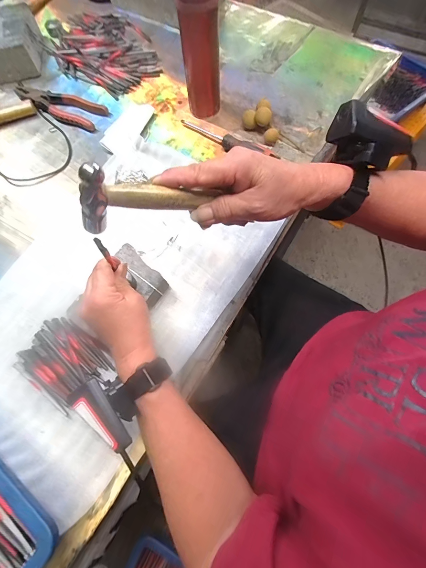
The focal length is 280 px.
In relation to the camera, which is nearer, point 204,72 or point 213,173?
point 213,173

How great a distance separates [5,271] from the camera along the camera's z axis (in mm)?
445

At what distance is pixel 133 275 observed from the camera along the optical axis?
387mm

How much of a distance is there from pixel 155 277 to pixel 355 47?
0.646 metres

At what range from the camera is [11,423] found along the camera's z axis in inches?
13.93

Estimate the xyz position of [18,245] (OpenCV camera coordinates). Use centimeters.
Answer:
(-31.3, -6.3, 45.8)

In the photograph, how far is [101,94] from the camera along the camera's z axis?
1.869 ft

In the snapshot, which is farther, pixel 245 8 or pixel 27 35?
pixel 245 8

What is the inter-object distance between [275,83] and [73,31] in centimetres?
47.0

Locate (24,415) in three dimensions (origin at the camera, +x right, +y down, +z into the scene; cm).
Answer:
(-24.2, 16.9, 36.5)

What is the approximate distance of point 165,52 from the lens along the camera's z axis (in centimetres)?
62.3

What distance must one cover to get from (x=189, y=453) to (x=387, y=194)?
0.297 m

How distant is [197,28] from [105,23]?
38.9cm

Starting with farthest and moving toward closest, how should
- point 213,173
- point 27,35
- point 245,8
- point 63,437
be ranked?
1. point 245,8
2. point 27,35
3. point 63,437
4. point 213,173

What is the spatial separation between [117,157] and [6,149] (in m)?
0.212

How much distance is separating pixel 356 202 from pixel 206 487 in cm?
28.3

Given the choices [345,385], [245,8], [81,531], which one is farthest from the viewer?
[245,8]

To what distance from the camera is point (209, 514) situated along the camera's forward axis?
23.0 centimetres

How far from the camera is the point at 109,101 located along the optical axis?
56.6 centimetres

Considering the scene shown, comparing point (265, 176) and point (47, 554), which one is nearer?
point (265, 176)

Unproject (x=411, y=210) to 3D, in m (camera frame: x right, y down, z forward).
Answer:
(0.189, -0.070, 0.270)

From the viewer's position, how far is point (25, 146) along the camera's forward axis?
0.532 metres

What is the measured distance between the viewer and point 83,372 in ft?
1.217
